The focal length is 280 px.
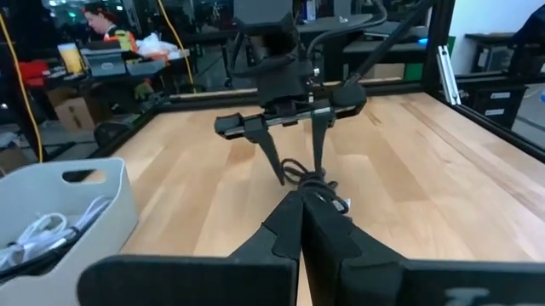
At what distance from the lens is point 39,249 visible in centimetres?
31.3

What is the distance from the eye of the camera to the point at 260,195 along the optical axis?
404 mm

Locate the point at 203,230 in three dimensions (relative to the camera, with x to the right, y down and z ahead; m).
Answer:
(-0.089, 0.094, 0.347)

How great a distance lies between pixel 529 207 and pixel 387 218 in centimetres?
16.9

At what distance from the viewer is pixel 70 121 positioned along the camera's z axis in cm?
374.9

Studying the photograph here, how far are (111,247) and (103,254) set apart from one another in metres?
0.015

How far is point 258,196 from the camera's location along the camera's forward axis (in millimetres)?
400

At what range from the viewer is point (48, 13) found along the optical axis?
324.7 cm

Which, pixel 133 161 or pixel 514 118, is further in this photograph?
pixel 514 118

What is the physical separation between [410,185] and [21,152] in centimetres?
374.0

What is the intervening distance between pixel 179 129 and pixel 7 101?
2.945m

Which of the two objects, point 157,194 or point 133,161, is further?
point 133,161

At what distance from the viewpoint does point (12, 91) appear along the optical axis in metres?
2.500

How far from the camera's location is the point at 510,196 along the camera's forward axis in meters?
0.348

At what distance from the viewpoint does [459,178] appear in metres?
0.394

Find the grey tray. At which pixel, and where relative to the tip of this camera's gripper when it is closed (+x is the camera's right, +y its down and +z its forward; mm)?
[69, 205], offset (-299, 50, 274)

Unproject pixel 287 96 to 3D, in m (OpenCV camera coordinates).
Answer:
(0.014, -0.067, 0.308)

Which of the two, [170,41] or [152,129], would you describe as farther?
[170,41]
